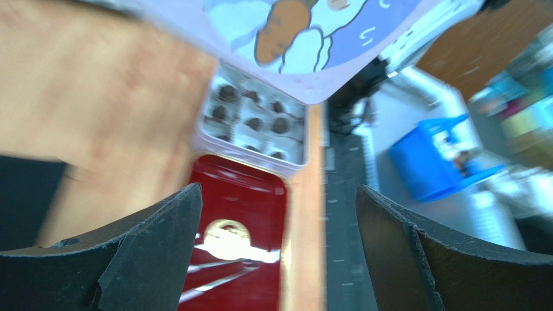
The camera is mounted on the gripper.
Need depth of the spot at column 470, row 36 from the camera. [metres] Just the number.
2.139
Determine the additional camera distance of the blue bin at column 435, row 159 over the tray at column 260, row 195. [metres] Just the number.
0.108
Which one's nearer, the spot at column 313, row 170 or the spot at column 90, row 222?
spot at column 90, row 222
